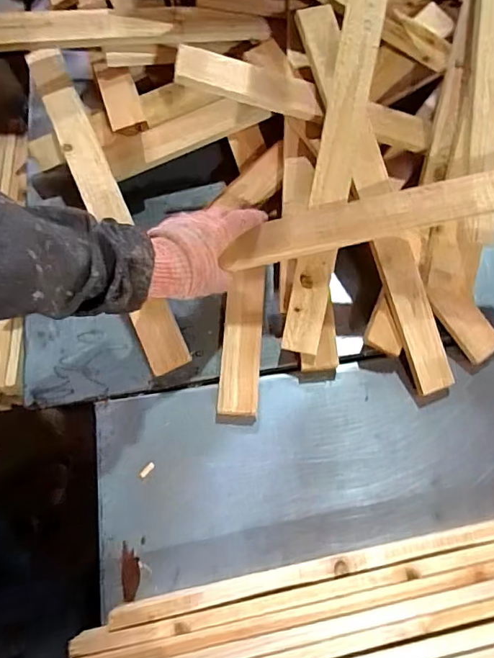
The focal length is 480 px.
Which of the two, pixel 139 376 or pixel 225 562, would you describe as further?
pixel 139 376

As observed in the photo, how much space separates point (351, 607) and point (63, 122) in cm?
70.2

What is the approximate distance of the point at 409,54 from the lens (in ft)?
2.023

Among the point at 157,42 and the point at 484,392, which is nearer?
the point at 484,392

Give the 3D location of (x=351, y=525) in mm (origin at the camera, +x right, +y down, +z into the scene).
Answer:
(123, 226, 558)

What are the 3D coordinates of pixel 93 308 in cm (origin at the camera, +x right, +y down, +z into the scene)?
(-14.6, -2.1, 47.6)

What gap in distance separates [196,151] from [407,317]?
37.7 cm

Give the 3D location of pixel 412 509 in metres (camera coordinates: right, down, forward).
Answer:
(0.198, 0.211, 0.563)

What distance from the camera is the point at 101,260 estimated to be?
44.0 cm

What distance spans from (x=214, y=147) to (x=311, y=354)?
333 millimetres

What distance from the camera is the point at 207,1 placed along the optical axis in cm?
65.7

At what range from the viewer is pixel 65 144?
2.182 feet

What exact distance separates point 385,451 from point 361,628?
0.609 ft

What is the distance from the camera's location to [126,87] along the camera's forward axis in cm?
67.2

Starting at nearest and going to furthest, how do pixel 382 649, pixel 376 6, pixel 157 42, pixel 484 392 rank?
pixel 382 649, pixel 376 6, pixel 484 392, pixel 157 42

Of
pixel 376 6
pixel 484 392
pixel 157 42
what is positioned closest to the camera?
pixel 376 6

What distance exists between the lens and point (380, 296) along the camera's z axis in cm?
59.7

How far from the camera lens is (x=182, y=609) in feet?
1.632

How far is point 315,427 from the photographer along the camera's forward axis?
0.594 metres

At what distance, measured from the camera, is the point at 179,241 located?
20.53 inches

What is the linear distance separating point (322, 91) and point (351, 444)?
1.424 feet

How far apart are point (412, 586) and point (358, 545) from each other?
0.072 meters

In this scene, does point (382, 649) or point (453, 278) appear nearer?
point (382, 649)
